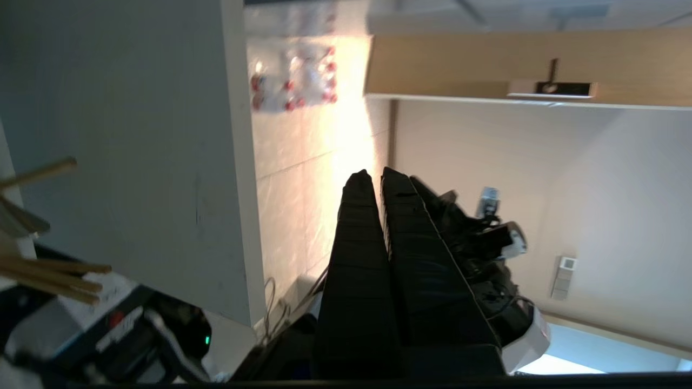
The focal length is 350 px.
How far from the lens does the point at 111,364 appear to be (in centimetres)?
72.2

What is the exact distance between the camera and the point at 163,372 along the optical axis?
828mm

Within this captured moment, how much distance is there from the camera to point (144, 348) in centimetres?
77.8

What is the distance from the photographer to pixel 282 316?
171.2 cm

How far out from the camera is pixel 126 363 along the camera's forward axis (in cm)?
74.8

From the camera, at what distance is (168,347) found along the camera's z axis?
0.82m

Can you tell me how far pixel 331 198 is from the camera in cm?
192.2

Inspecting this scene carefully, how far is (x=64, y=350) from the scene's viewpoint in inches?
24.99

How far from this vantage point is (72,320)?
0.64m
